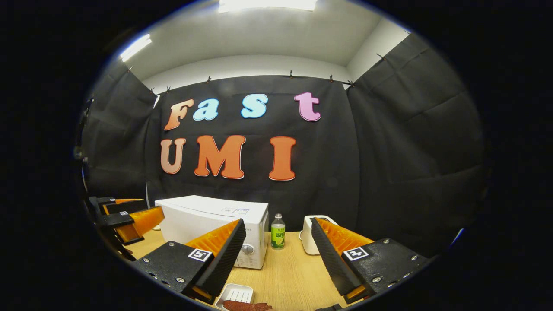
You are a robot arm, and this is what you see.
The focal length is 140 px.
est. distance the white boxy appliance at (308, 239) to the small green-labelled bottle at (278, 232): 14 centimeters
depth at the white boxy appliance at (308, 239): 44 centimeters
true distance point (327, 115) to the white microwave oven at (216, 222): 96 centimeters
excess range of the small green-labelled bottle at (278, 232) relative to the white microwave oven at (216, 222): 17 centimeters
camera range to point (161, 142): 81 centimeters
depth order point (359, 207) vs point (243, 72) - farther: Point (243, 72)
